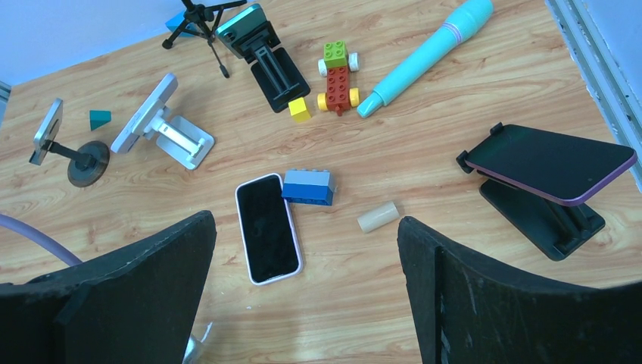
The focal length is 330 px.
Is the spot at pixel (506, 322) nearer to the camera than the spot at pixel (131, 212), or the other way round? spot at pixel (506, 322)
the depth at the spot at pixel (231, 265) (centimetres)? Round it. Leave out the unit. 46
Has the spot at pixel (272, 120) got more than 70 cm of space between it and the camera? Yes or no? No.
